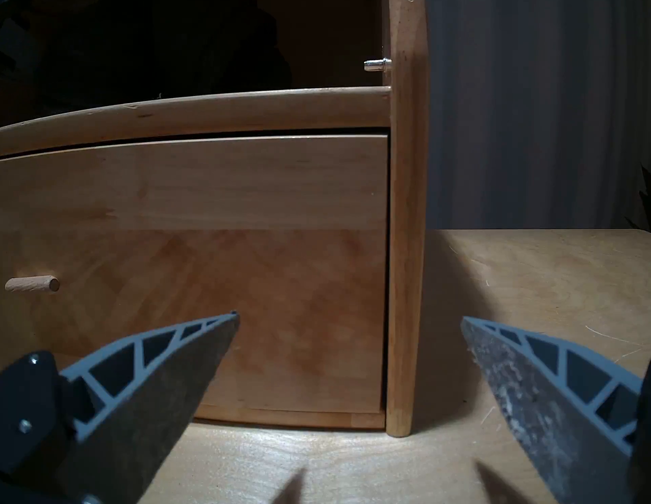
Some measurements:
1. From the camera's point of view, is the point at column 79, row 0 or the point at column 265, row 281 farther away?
The point at column 79, row 0.
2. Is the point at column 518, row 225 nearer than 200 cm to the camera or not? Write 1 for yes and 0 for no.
1
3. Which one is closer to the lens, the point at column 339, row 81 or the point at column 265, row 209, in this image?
The point at column 265, row 209.
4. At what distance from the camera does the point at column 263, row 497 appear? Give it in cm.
15 cm.
